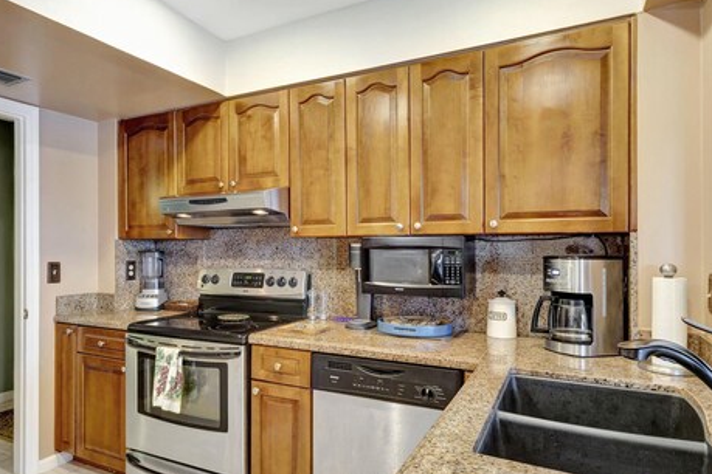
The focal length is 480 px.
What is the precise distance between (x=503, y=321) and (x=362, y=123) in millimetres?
1114

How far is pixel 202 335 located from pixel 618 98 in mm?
1994

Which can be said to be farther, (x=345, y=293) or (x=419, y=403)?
(x=345, y=293)

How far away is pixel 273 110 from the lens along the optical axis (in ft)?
8.28

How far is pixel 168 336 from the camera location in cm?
229

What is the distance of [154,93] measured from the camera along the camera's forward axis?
8.25ft

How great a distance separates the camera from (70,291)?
2859mm

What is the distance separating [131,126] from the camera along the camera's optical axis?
2.98 m

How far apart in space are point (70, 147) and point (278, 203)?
5.05 feet

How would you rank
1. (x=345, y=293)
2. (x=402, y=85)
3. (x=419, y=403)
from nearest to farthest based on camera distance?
1. (x=419, y=403)
2. (x=402, y=85)
3. (x=345, y=293)

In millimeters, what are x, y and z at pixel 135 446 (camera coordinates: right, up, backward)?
(-1151, -1095, -2393)

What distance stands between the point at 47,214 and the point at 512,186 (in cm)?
261

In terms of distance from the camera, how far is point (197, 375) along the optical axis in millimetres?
2229

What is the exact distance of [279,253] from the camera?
2851mm

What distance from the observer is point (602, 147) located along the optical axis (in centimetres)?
194

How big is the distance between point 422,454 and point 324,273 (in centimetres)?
181

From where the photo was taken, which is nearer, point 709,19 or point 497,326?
point 709,19

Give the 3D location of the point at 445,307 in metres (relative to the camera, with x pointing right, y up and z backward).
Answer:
(0.43, -0.35, -2.44)

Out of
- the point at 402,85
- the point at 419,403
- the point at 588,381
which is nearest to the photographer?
the point at 588,381

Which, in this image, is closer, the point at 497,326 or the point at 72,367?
the point at 497,326

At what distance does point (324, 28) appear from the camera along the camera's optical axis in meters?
2.39

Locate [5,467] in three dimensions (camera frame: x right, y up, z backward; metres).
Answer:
(-2.12, -1.39, -2.68)

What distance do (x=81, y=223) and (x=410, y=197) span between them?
7.07ft
